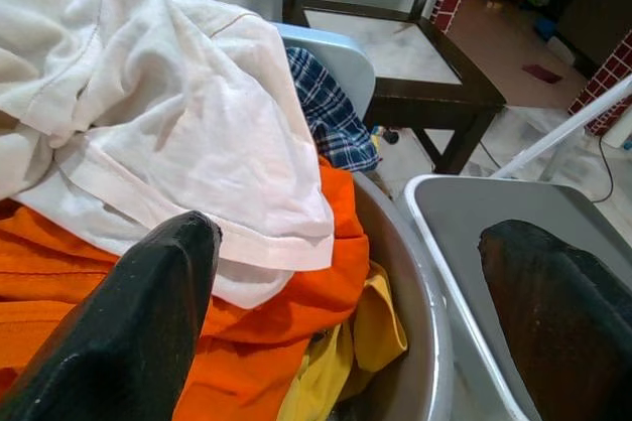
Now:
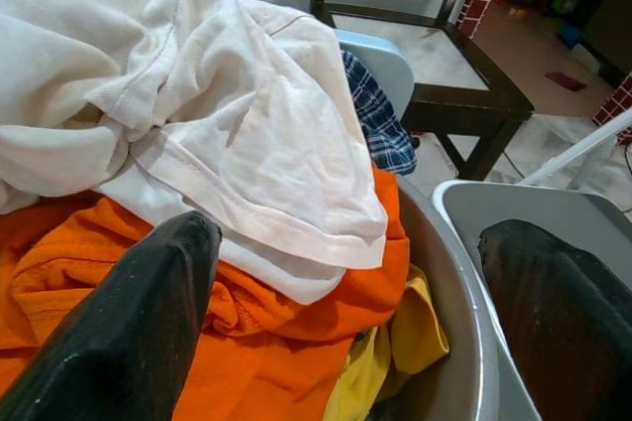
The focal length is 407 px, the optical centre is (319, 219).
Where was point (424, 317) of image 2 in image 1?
[384, 315]
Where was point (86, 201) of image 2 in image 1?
[3, 211]
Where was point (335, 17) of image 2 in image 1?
[307, 13]
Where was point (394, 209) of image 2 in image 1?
[350, 208]
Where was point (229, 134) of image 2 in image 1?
[157, 138]
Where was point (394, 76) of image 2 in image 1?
[353, 72]
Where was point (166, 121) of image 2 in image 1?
[91, 126]
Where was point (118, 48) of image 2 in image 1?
[34, 51]
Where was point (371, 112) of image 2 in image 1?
[330, 109]
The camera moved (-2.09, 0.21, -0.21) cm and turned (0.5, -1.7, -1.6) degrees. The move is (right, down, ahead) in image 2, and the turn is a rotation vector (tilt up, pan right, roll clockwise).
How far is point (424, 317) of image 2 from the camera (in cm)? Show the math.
Same point in image 1: (384, 315)
Lens distortion: small
With the camera's turn undone = (384, 315) rotated by (-0.5, 1.7, 1.6) degrees = (394, 321)
Shift in x = 394 - 424 = -30 px
Pixels from centre = 394 - 319 = 75 px
Depth = (focal length * move right - pixels from centre * move ahead) / shift = (407 * (-2.09) - 75 * (-0.21)) / (-30) = (-850.63 - (-15.75)) / (-30) = -834.88 / (-30) = 27.8 cm
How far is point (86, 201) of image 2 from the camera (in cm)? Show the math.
Same point in image 1: (3, 211)
Lens distortion: small
With the camera's turn undone = (3, 211) rotated by (-0.5, 1.7, 1.6) degrees = (22, 206)
Shift in x = 22 - 86 = -64 px
Pixels from centre = 22 - 319 = -297 px
Depth = (focal length * move right - pixels from centre * move ahead) / shift = (407 * (-2.09) - (-297) * (-0.21)) / (-64) = (-850.63 - 62.37) / (-64) = -913 / (-64) = 14.3 cm
